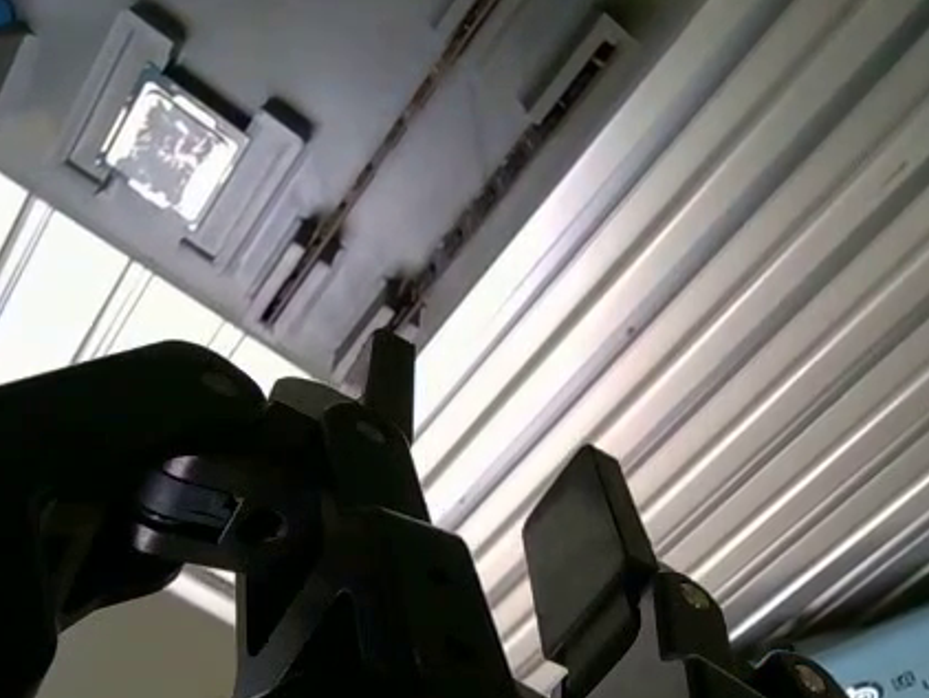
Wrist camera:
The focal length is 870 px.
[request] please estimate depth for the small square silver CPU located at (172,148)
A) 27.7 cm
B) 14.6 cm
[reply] A
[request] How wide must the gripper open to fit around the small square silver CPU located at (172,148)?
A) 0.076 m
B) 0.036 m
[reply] B
